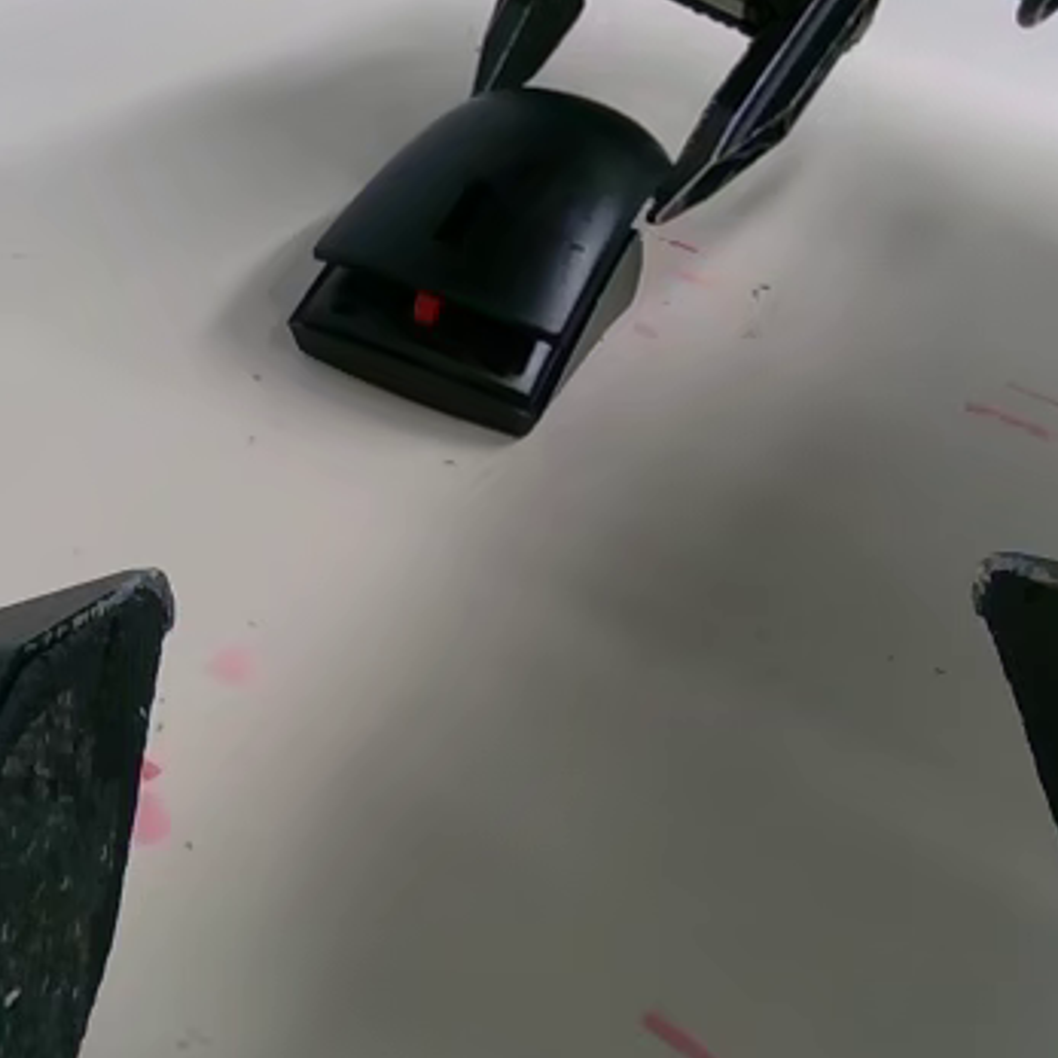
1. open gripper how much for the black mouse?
6.0 centimeters
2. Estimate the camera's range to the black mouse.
25.4 centimeters
